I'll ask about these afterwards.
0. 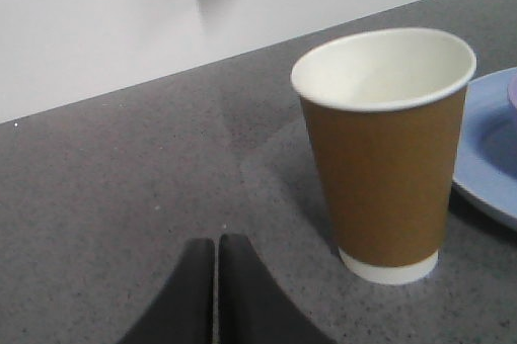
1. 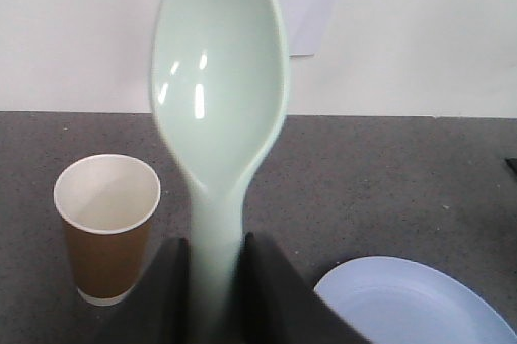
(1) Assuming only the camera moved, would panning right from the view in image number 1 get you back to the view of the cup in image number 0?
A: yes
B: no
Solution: B
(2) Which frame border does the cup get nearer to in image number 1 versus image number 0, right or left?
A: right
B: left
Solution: B
